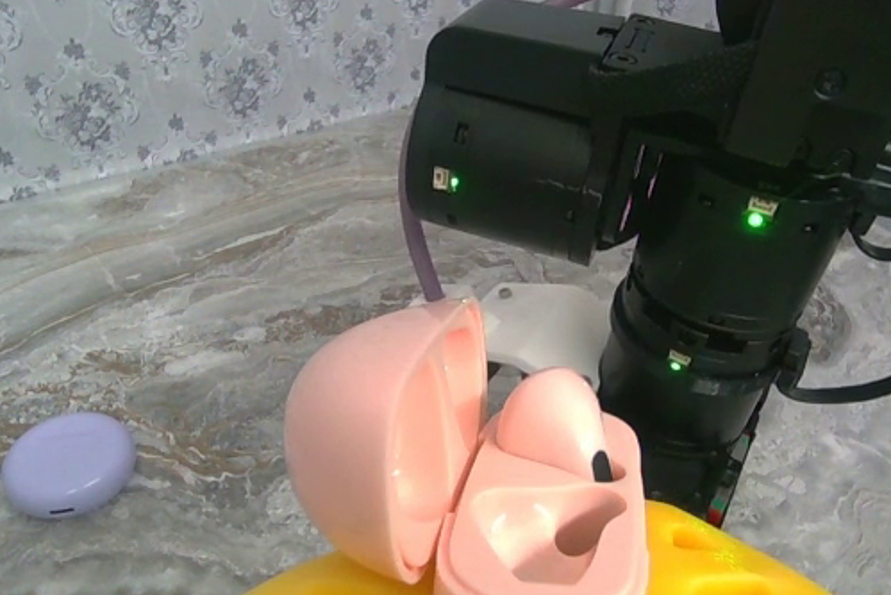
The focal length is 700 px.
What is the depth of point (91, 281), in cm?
40.6
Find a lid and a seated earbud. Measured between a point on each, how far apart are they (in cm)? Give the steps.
Lid: at (388, 402), depth ~ 6.2 cm
Seated earbud: at (550, 424), depth ~ 8.3 cm
Difference across the image ~ 1.6 cm
Depth difference = 8.3 - 6.2 = 2.1 cm
Total distance = sqrt(difference across the image**2 + depth difference**2) = sqrt(1.6**2 + 2.1**2) = 2.6 cm
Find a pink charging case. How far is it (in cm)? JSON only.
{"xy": [541, 517], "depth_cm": 7.5}
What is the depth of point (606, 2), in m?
0.791
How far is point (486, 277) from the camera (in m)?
0.466
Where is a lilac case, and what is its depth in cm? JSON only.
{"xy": [74, 460], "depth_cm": 29.2}
